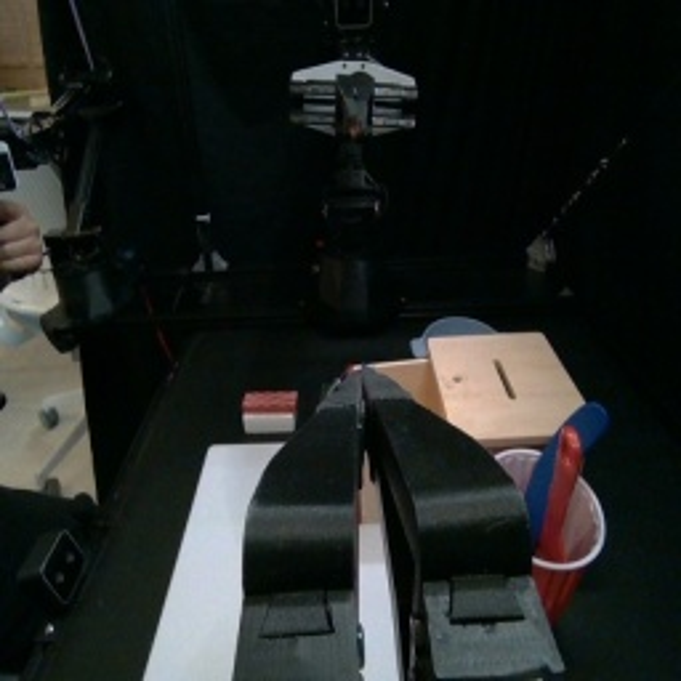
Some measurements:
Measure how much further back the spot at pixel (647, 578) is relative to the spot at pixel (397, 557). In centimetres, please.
31.7 centimetres.

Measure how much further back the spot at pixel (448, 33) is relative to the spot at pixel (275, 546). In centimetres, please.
73.7 centimetres.

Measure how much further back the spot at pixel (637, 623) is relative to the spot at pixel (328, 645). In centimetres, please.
32.6 centimetres.

